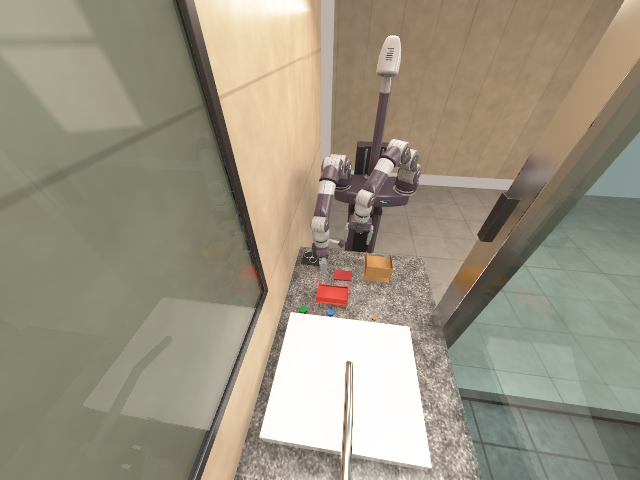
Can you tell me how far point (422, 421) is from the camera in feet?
2.373

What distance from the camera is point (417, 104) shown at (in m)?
3.394

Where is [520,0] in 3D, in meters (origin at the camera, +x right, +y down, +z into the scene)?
(2.251, -2.688, 2.602)

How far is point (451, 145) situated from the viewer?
3703 millimetres

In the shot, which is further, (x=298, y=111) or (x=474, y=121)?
(x=474, y=121)

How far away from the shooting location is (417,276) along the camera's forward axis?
4.095 ft

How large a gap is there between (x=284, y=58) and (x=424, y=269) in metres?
1.163

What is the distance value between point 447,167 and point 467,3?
2.015 m

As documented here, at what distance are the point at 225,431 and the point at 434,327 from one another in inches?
34.06

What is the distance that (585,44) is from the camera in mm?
2763

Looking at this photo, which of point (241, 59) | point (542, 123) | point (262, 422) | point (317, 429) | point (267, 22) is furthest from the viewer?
point (542, 123)

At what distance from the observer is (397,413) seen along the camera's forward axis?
0.739 metres

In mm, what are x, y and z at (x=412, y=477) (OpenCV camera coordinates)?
(275, 706, 689)

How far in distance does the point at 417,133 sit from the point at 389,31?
4.490 ft

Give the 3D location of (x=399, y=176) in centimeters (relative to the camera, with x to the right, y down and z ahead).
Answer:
(43.9, -35.0, 127.9)

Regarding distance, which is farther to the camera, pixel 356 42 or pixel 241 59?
pixel 356 42

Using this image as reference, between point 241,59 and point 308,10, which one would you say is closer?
point 241,59

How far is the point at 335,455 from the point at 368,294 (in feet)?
2.052

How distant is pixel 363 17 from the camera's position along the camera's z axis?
112.65 inches

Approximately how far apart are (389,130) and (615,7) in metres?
2.556

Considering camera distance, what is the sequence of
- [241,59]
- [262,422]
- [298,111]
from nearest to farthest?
[241,59] → [262,422] → [298,111]

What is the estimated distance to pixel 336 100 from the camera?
3498 millimetres

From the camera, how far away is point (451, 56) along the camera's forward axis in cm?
299.3
